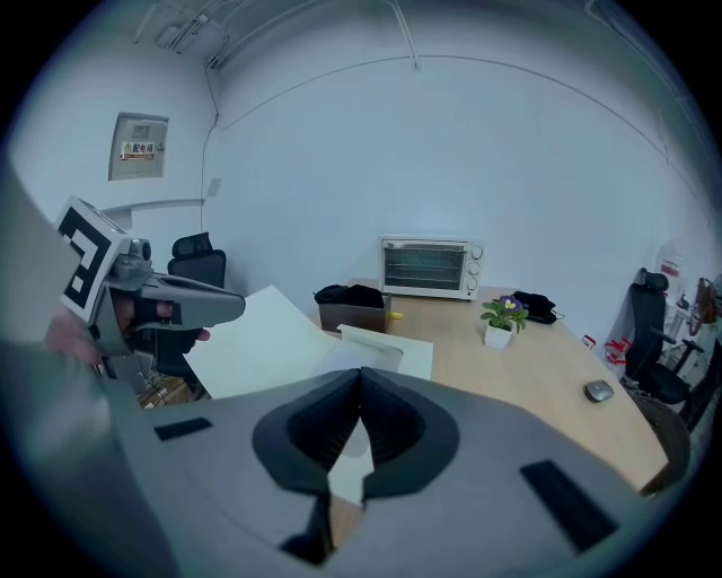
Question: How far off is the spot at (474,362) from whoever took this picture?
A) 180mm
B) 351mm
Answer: B)

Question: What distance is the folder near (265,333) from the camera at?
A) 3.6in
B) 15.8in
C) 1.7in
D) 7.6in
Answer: B)

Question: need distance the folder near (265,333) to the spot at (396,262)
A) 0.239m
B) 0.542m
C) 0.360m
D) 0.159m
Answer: B)

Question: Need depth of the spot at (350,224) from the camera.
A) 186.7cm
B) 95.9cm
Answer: B)

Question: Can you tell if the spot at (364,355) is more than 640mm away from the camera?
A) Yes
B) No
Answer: B)

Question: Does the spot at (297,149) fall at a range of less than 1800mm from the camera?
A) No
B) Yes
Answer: B)

